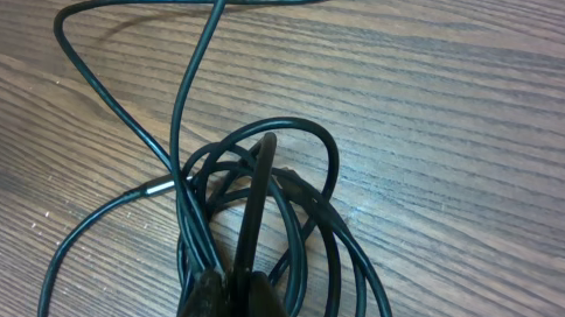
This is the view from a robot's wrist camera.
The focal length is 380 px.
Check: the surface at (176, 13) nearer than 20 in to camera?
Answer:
Yes.
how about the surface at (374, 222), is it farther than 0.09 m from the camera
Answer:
Yes.
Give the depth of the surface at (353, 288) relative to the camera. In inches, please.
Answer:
Around 8.4 in.
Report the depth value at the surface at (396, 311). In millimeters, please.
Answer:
Somewhere near 211 mm.
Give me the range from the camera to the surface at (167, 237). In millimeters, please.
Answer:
Approximately 220 mm.
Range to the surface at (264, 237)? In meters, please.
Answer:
0.220 m or so.
